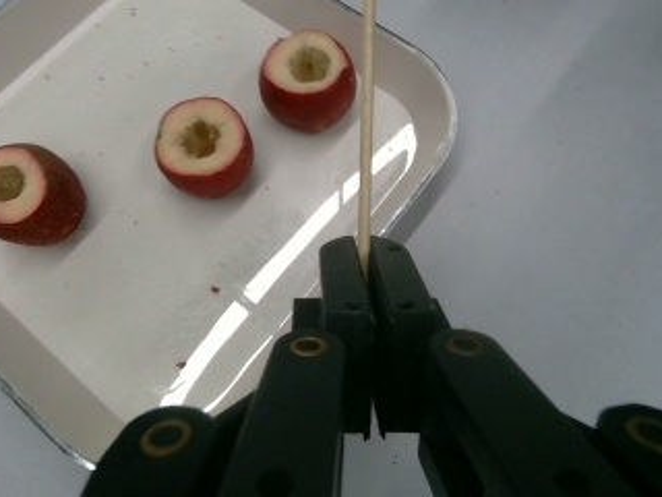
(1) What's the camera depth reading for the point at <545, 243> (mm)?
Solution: 145
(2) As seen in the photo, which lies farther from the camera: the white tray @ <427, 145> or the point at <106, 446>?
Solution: white tray @ <427, 145>
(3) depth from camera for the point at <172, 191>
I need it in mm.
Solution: 145
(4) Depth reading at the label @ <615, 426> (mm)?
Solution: Label not visible.
